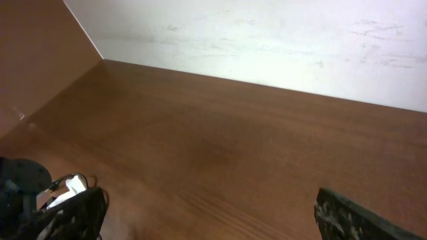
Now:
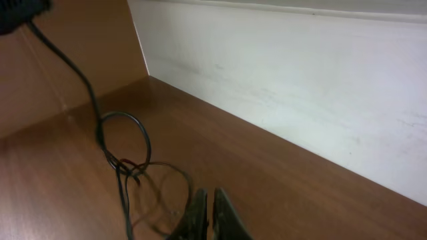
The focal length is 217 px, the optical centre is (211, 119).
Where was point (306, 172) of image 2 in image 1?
[282, 107]
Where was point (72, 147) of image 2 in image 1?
[45, 153]
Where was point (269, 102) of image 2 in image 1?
[231, 50]
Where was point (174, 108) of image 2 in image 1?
[139, 84]
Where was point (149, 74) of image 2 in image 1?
[102, 58]
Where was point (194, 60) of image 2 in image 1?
[144, 28]
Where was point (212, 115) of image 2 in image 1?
[180, 80]
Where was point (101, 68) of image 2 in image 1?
[46, 64]
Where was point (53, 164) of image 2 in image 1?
hidden
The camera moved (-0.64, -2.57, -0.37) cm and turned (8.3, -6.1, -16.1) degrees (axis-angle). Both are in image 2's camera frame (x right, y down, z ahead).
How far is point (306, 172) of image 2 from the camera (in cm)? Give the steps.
Match in image 1: (282, 107)
Lens distortion: small
Without the rotation = (282, 107) rotated by (-8.3, 6.1, 16.1) degrees = (305, 163)
Disparity in y = 163 - 172 = -9 px, too small to triangulate
Estimated depth ≈ 57.7 cm
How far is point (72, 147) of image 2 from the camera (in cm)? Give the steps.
Match in image 1: (45, 153)
Lens distortion: small
Without the rotation = (45, 153) rotated by (-8.3, 6.1, 16.1) degrees = (69, 140)
Disparity in y = 140 - 147 = -7 px, too small to triangulate
Estimated depth ≈ 73.3 cm
